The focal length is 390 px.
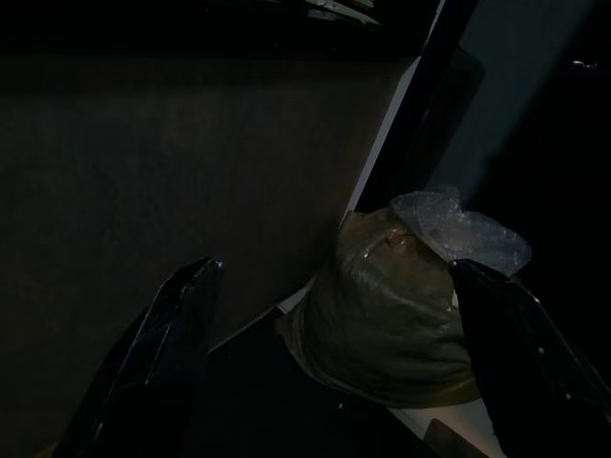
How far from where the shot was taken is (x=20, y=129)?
0.37 m

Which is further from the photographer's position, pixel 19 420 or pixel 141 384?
pixel 19 420

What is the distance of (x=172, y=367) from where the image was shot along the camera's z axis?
7.5 centimetres

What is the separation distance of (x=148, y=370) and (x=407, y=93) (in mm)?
960

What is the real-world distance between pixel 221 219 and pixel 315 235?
0.40 m

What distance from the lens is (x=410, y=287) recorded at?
0.89 meters

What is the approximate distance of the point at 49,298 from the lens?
0.52 metres

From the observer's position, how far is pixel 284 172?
75.1cm

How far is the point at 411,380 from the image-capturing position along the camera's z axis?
0.93m

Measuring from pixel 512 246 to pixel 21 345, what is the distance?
1.00 meters

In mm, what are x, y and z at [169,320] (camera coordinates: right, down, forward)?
(-28, 19, 78)

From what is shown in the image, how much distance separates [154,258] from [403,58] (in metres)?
0.66

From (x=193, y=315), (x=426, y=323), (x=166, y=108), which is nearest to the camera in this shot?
(x=193, y=315)

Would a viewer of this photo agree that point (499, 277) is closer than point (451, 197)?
Yes

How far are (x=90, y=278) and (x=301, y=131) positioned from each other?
420 millimetres

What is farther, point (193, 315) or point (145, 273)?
point (145, 273)

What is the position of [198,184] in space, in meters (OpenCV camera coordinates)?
(-0.168, -0.063, 0.596)

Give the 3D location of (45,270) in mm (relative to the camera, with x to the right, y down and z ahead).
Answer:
(-330, 57, 488)

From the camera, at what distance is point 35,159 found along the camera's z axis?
40.1cm

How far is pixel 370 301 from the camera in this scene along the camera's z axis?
0.88m

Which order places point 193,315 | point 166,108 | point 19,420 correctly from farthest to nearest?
point 19,420 → point 166,108 → point 193,315

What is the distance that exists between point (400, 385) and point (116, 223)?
0.76 meters

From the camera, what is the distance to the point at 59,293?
0.53 meters
